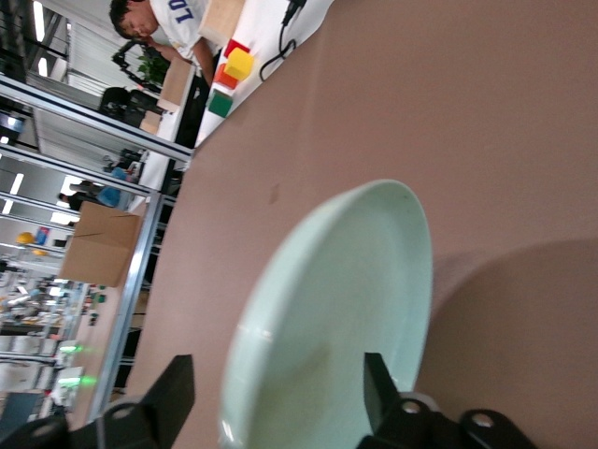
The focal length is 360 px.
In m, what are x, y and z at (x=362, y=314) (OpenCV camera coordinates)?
(0.035, 0.050, 0.209)

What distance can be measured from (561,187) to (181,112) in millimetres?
1982

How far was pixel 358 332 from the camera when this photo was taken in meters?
0.210

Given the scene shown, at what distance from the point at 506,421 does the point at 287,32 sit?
2.402 feet

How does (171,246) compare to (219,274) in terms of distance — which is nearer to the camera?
(219,274)

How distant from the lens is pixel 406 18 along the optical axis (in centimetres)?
37.8

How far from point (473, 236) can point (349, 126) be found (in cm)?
21.4

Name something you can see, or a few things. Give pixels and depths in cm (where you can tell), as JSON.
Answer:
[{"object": "white shirt", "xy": [163, 21]}, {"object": "cardboard box", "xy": [99, 245], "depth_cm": 170.8}]

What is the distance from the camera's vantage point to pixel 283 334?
0.170m

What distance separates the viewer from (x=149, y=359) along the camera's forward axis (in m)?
0.867

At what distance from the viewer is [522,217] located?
22.2 cm

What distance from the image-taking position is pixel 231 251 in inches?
24.20

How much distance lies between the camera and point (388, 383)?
12.6cm

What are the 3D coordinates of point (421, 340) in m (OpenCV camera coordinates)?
(0.075, 0.070, 0.226)

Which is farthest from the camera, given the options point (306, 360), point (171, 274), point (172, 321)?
point (171, 274)

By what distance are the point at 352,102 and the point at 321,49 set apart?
16.5 cm

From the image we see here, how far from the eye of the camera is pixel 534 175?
0.222 metres

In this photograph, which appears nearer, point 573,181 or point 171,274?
point 573,181
